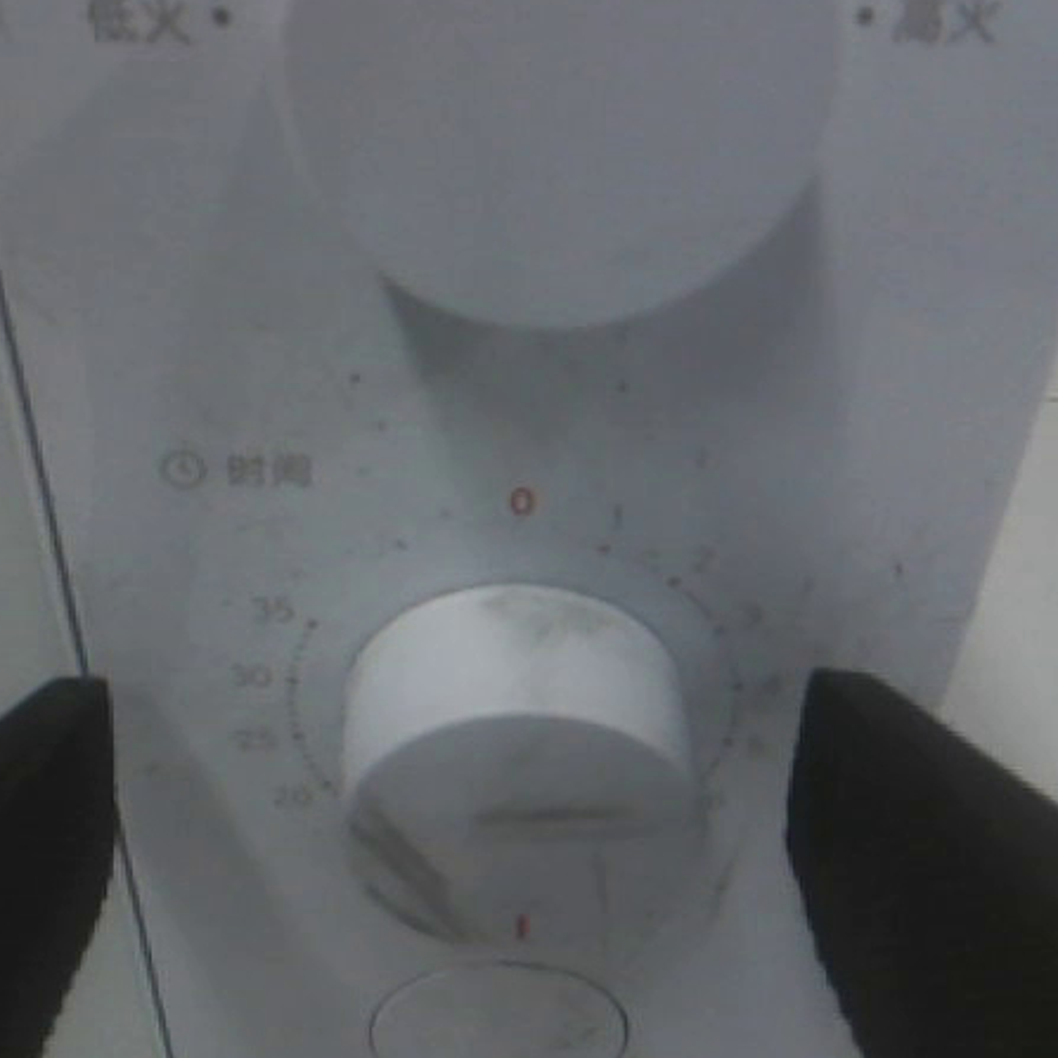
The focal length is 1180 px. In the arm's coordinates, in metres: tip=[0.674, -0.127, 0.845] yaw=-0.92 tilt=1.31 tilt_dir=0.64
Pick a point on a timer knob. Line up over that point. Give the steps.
Timer knob: at (514, 744)
Where the gripper would land: (457, 759)
Gap right in the picture ~ 0.005 m
Gap up in the picture ~ -0.006 m
Picture right, in the arm's axes = (cos(yaw), sin(yaw)) = (cos(-0.92), sin(-0.92)) = (0.606, -0.796)
Picture up, in the arm's axes = (-sin(yaw), cos(yaw)) = (0.796, 0.606)
Move = gap right * picture right + gap up * picture up = 0.005 * (0.606, -0.796) + (-0.006) * (0.796, 0.606) = (-0.002, -0.008) m
Goal = tip + move = (0.674, -0.127) + (-0.002, -0.008) = (0.672, -0.135) m
Length of the move = sqrt((-0.002)**2 + (-0.008)**2) = 0.008 m
Lined up before the move (within 0.02 m)? 0.008 < 0.02, so yes
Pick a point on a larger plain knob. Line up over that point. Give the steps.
Larger plain knob: at (564, 105)
Where the gripper would land: (457, 759)
Gap right in the picture ~ 0.005 m
Gap up in the picture ~ -0.004 m
Picture right, in the arm's axes = (cos(yaw), sin(yaw)) = (cos(-0.92), sin(-0.92)) = (0.606, -0.796)
Picture up, in the arm's axes = (-sin(yaw), cos(yaw)) = (0.796, 0.606)
Move = gap right * picture right + gap up * picture up = 0.005 * (0.606, -0.796) + (-0.004) * (0.796, 0.606) = (0.000, -0.006) m
Goal = tip + move = (0.674, -0.127) + (0.000, -0.006) = (0.674, -0.133) m
Length of the move = sqrt(0.000**2 + (-0.006)**2) = 0.006 m
Lined up before the move (within 0.02 m)? 0.006 < 0.02, so yes
